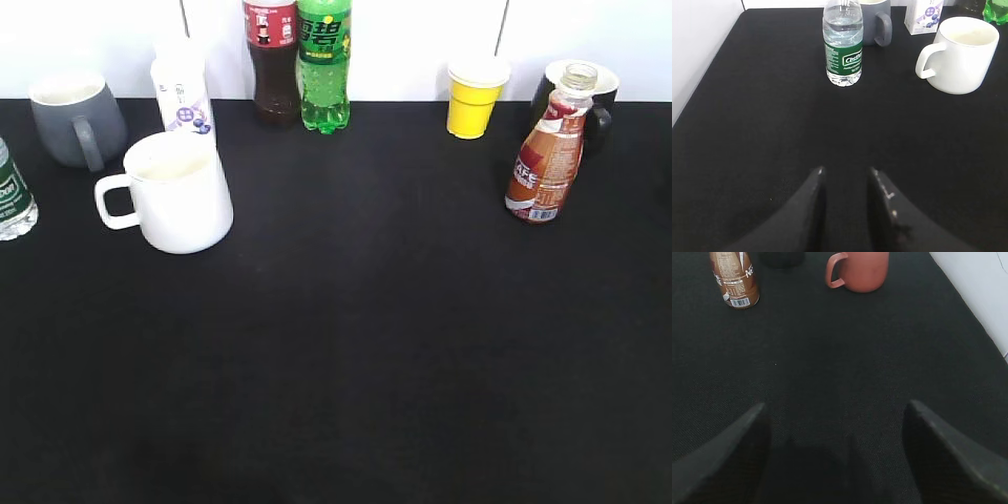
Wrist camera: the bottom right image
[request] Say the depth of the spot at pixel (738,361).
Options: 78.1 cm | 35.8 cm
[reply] 35.8 cm
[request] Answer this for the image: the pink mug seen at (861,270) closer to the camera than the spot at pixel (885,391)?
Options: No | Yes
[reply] No
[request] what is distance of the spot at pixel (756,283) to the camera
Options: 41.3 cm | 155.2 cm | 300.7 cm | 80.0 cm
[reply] 41.3 cm
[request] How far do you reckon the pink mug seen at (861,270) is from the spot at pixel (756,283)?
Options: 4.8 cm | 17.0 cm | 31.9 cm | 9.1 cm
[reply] 17.0 cm
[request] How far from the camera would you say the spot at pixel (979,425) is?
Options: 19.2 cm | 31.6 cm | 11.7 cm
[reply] 31.6 cm
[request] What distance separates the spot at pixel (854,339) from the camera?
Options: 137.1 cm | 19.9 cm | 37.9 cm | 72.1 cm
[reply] 37.9 cm
